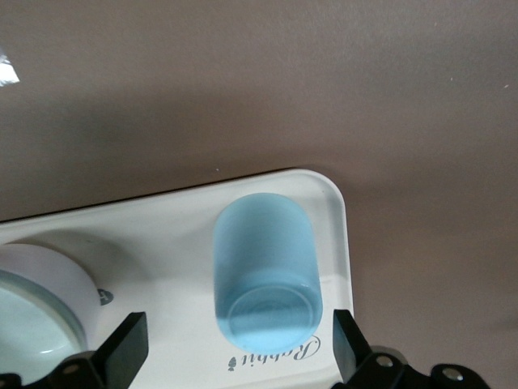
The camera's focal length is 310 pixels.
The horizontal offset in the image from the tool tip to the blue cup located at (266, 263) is 13 millimeters to the right.
